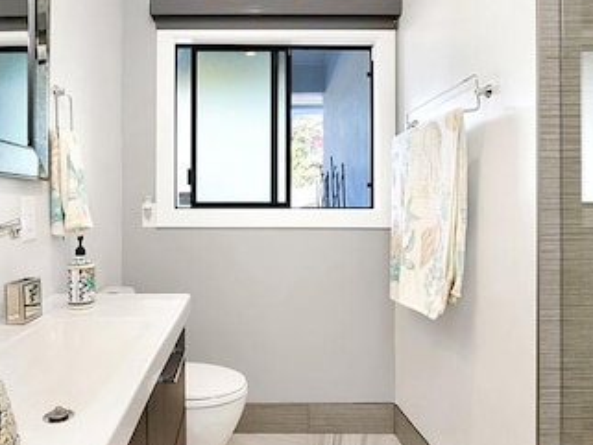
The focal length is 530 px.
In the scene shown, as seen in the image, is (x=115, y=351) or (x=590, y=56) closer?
(x=115, y=351)

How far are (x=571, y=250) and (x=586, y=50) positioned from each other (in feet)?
1.71

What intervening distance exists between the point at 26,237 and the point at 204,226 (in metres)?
1.19

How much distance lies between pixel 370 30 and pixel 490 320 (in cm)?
156

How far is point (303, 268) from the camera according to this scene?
2671 mm

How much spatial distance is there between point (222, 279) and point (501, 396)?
4.48 feet

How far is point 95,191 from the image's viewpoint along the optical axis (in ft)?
7.01

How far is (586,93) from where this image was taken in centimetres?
148

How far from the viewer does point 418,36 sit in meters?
2.41

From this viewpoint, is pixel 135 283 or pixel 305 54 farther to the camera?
pixel 305 54

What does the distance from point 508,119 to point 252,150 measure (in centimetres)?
144

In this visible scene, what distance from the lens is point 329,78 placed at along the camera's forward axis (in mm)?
3073

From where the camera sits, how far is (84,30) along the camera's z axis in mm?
1932

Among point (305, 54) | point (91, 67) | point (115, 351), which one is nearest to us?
point (115, 351)

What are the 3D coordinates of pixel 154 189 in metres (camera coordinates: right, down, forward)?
(-0.72, -0.17, 2.58)

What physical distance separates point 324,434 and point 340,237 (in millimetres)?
966

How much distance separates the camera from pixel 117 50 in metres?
2.46

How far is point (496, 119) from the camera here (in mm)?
1731

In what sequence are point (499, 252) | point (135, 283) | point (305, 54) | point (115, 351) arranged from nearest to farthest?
point (115, 351)
point (499, 252)
point (135, 283)
point (305, 54)

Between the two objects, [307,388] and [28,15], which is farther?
[307,388]

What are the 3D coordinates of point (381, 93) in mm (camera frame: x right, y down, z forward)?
(403, -642, 2687)

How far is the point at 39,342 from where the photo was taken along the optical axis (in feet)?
4.02

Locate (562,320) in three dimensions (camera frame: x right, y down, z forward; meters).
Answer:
(0.68, 0.25, 1.50)
